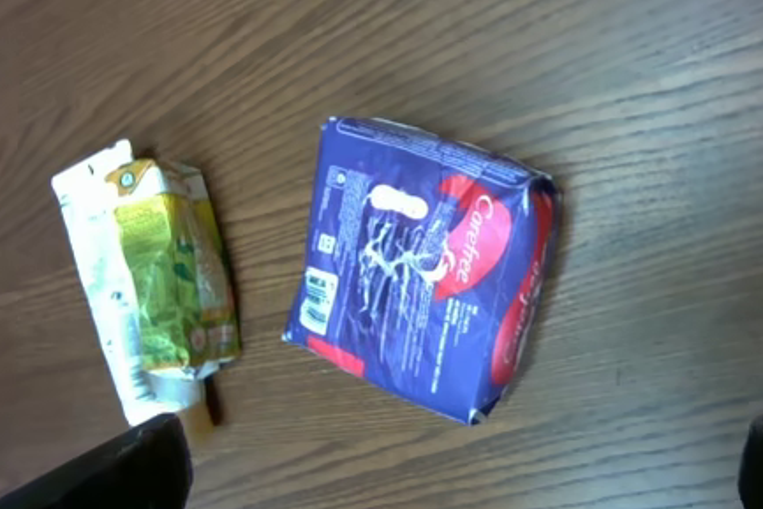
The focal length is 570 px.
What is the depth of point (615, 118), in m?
0.289
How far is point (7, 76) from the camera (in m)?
0.463
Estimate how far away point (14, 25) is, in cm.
45.3
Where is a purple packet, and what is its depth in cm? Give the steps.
Pixel: (434, 213)
Endpoints: (376, 382), (453, 143)
Size in pixels = sqrt((453 - 376)^2 + (382 - 143)^2) = 251 px
Actual size: about 12.5 cm
Depth = focal length * actual size / size in pixels = 570 * 12.5 / 251 = 28.4 cm
